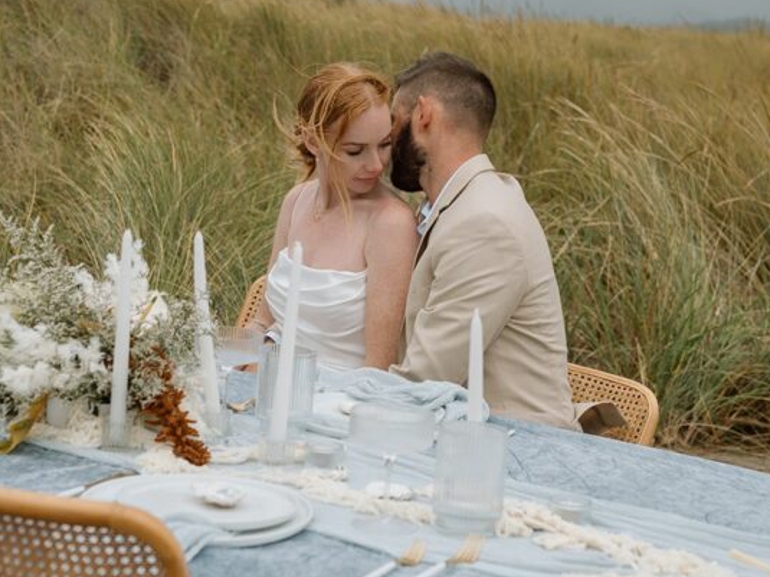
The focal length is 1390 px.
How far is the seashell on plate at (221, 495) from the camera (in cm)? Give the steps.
Edges: (194, 495), (242, 498)
True span ≈ 7.3 cm
Apparent span = √((242 - 194)² + (498 - 495)²) = 48 px
Distance = focal length × true span / apparent span = 1390 × 7.3 / 48 = 211.4 cm
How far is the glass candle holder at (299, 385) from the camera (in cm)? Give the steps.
Edges: (278, 344), (262, 436)
True span ≈ 17.4 cm
Apparent span = √((278 - 262)² + (436 - 344)²) = 93 px
Distance = focal length × true span / apparent span = 1390 × 17.4 / 93 = 260.1 cm
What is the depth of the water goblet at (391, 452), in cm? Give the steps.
Edges: (402, 406), (402, 517)
True span ≈ 19.7 cm
Apparent span = 517 - 406 = 111 px
Distance = focal length × true span / apparent span = 1390 × 19.7 / 111 = 246.7 cm
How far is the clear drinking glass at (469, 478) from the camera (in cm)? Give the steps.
Edges: (472, 422), (467, 536)
True span ≈ 17.4 cm
Apparent span = √((472 - 467)² + (536 - 422)²) = 114 px
Distance = focal length × true span / apparent span = 1390 × 17.4 / 114 = 212.2 cm
